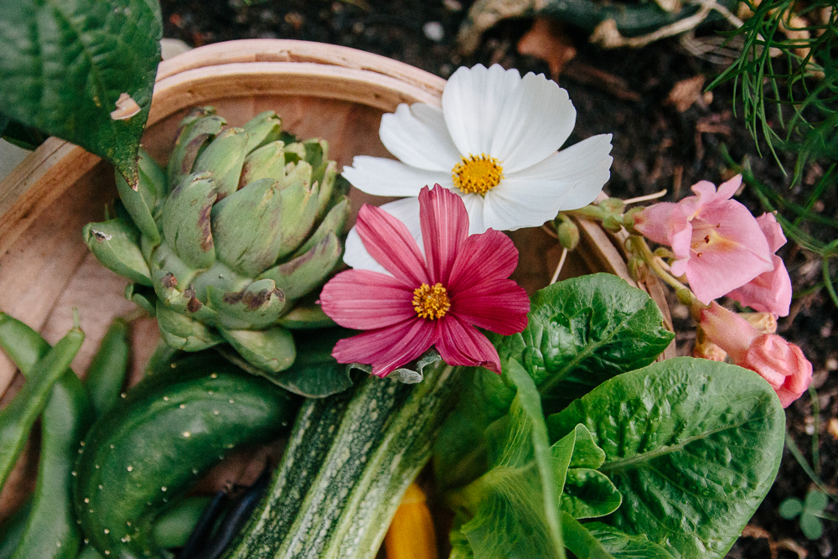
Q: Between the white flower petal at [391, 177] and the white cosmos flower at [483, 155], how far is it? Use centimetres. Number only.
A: 3.4
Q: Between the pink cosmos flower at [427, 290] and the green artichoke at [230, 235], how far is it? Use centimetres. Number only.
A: 6.6
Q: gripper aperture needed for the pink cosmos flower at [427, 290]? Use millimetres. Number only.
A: 61
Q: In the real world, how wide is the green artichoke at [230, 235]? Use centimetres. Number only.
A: 8.5
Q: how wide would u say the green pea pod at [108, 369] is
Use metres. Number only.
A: 0.015
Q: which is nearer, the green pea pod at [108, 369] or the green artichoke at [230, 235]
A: green artichoke
